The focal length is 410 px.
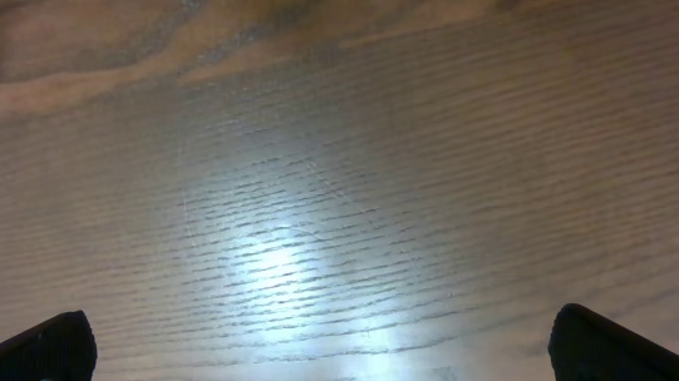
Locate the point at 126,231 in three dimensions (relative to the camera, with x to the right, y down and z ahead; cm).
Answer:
(-11.4, 2.2, 21.5)

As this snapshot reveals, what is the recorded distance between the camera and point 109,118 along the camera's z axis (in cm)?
19.5

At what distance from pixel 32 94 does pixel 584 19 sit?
0.829 feet

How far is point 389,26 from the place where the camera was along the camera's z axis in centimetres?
17.4

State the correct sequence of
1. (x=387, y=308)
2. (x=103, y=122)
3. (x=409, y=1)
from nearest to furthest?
(x=409, y=1) < (x=103, y=122) < (x=387, y=308)

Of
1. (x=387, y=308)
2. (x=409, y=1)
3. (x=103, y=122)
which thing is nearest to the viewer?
(x=409, y=1)

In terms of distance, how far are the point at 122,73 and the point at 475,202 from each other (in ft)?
0.583

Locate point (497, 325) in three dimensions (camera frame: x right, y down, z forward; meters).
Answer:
(0.085, 0.073, 0.220)

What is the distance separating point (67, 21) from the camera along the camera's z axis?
0.595 feet

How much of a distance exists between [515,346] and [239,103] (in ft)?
0.637

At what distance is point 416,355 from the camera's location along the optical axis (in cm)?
23.0

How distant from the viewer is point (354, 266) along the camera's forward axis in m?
0.213

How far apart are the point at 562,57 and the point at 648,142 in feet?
0.186

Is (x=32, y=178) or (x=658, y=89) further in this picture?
(x=32, y=178)

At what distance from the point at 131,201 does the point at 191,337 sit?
0.088m

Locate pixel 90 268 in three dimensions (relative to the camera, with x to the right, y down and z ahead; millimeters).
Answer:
(-139, 44, 225)

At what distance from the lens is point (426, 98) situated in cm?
18.3

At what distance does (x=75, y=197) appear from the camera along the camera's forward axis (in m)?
0.211

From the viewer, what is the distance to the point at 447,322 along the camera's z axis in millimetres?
221

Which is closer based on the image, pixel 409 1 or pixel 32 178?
pixel 409 1

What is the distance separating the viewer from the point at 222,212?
0.682 feet

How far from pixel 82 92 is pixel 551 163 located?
0.224m

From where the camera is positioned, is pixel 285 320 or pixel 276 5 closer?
pixel 276 5
